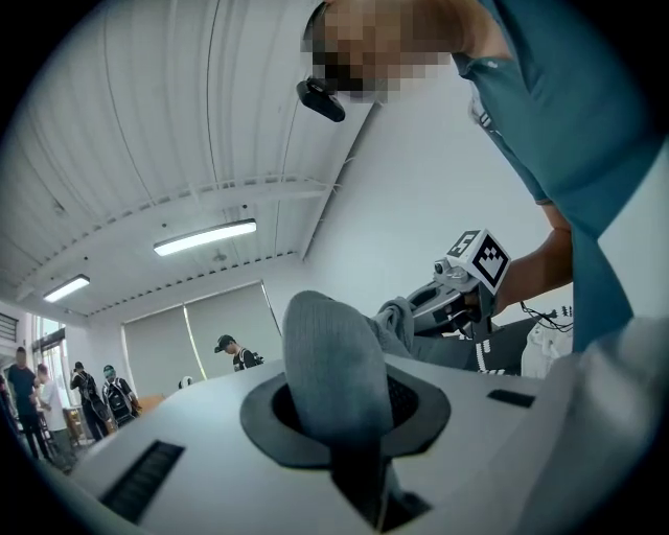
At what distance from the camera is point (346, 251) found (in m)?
2.183

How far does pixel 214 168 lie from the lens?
114.4cm

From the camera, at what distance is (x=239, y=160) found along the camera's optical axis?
1227mm

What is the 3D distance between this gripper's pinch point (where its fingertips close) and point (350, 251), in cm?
202.8

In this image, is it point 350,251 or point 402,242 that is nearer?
point 402,242

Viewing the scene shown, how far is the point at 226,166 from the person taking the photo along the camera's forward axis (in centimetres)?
120.1

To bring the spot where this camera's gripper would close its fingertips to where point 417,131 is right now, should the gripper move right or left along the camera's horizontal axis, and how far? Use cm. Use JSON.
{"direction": "right", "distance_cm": 62.0}

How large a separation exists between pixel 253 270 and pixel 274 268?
446 millimetres

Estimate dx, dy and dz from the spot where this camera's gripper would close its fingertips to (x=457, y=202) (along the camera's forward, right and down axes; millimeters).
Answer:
(785, 833, -520)

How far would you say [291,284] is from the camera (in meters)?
3.301

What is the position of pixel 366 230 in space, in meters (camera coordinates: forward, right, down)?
(1.756, 0.338, -0.439)

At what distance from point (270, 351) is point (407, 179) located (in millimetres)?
3468

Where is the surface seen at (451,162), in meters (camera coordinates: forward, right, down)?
(0.824, 0.790, -0.737)

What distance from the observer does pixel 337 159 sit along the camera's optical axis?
157.6 cm

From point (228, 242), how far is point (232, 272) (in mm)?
910

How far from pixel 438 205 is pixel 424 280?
650mm

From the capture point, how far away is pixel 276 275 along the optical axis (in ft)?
10.666

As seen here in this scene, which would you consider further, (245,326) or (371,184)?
(245,326)

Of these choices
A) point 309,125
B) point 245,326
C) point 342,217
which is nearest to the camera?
point 309,125

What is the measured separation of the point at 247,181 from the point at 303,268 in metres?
2.278

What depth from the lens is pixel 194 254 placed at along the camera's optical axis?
2002mm

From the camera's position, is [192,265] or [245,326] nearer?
[192,265]

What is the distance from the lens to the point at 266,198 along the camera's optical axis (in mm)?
1616

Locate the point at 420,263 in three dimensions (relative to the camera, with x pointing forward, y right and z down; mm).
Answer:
(1300, 744, -43)

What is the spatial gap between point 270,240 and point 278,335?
189.0 cm

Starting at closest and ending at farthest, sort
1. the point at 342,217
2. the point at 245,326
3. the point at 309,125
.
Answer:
the point at 309,125
the point at 342,217
the point at 245,326

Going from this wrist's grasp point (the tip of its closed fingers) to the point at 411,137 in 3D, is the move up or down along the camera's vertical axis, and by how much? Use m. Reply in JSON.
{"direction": "up", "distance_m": 1.110}
